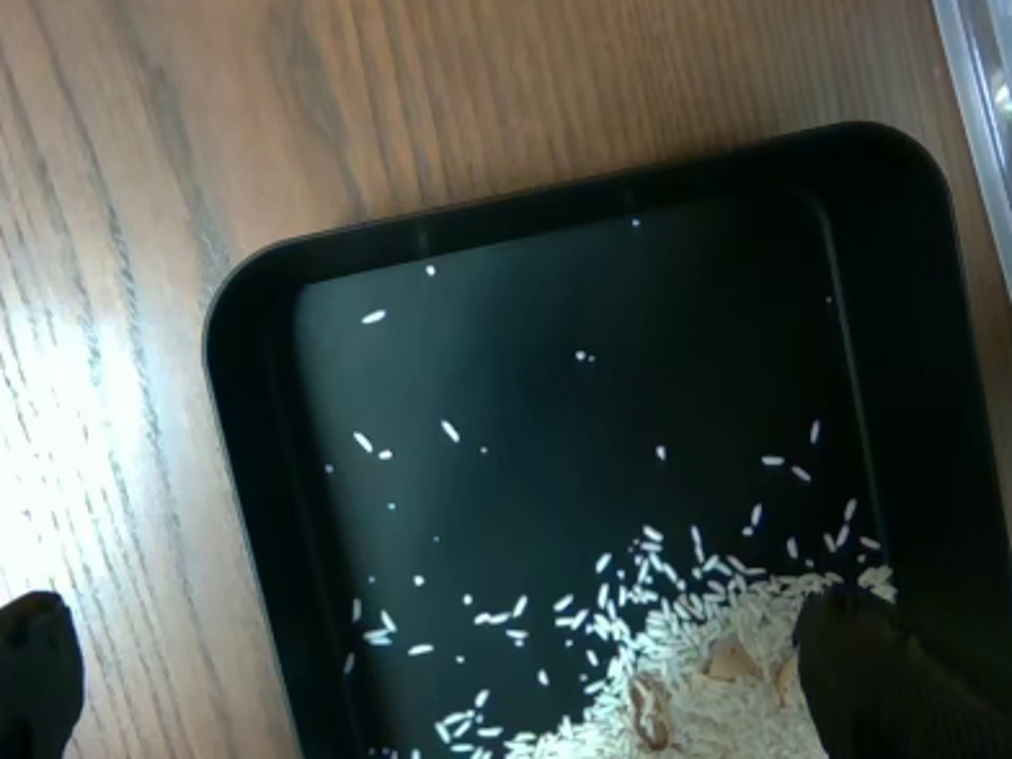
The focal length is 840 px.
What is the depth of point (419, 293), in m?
0.237
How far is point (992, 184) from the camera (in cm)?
25.3
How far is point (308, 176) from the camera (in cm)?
23.6
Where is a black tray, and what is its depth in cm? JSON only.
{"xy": [747, 272], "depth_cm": 24.5}
